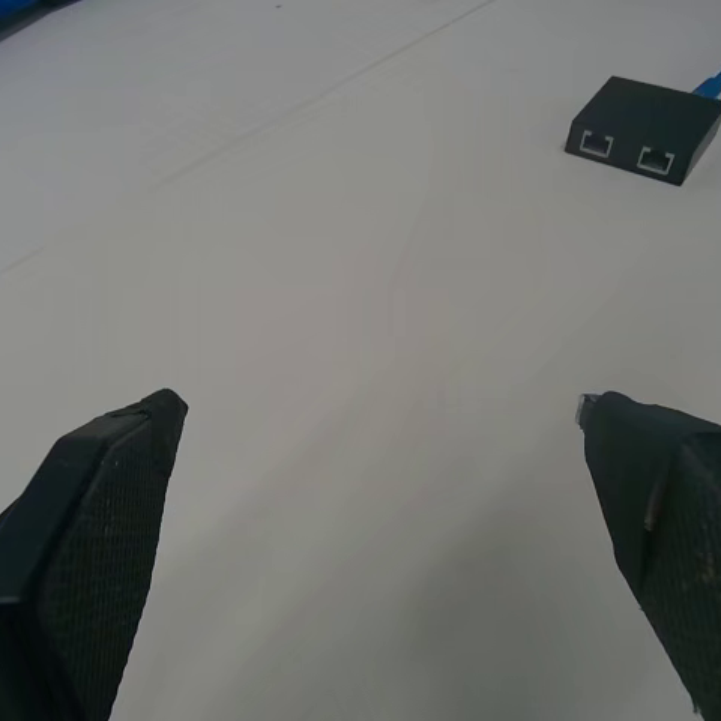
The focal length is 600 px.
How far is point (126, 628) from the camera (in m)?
0.075
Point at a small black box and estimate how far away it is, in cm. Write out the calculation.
Pixel: (643, 128)
Edge pixels: (583, 108), (708, 145)
Size in the image = sqrt((708 - 583)**2 + (145 - 108)**2) = 130 px
Real size ~ 5.8 cm
Distance from the camera = focal length * real size / size in the image = 600 * 5.8 / 130 = 26.8 cm
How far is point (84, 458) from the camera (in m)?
0.071
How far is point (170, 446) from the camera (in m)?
0.095
